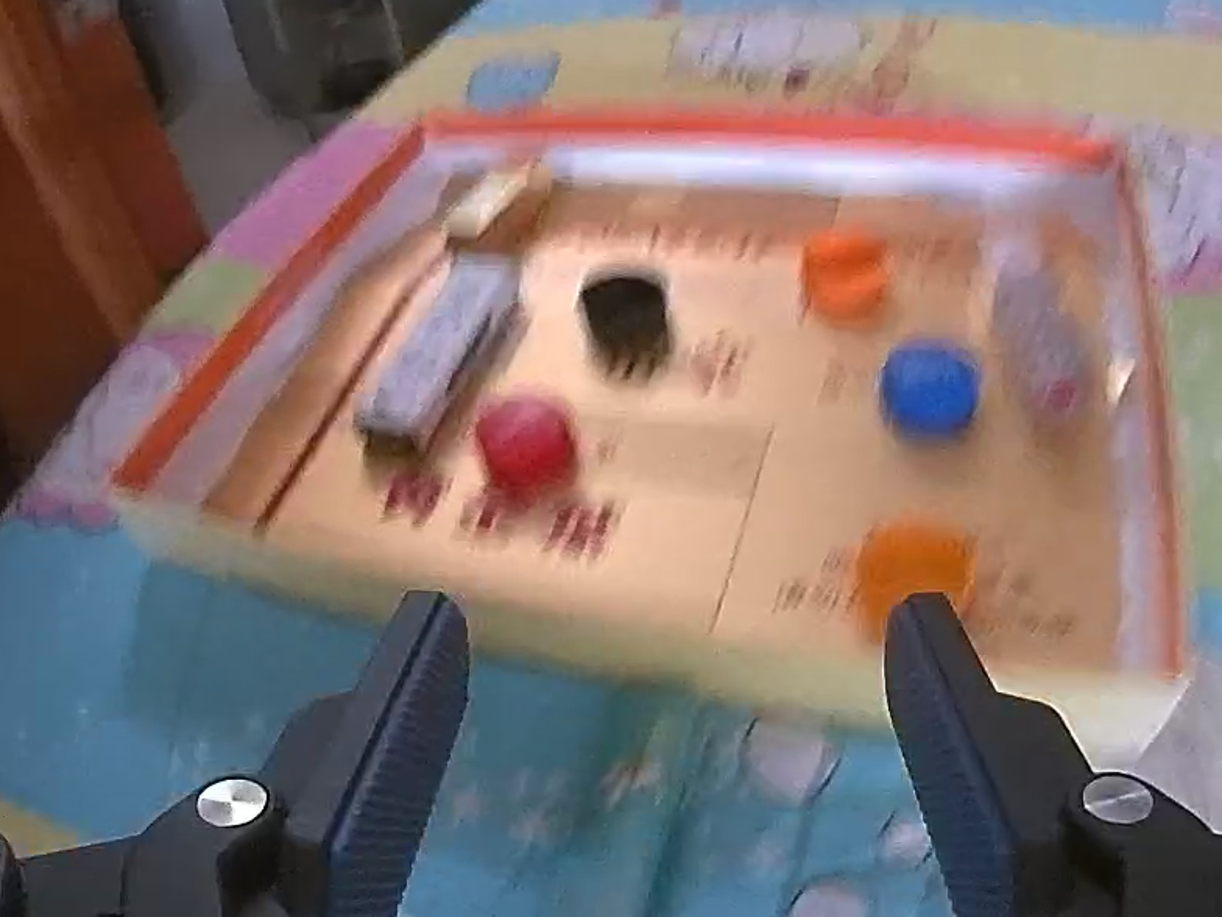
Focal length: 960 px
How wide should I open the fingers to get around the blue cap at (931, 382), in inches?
1.2 inches

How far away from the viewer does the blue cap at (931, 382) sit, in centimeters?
27.1 centimeters

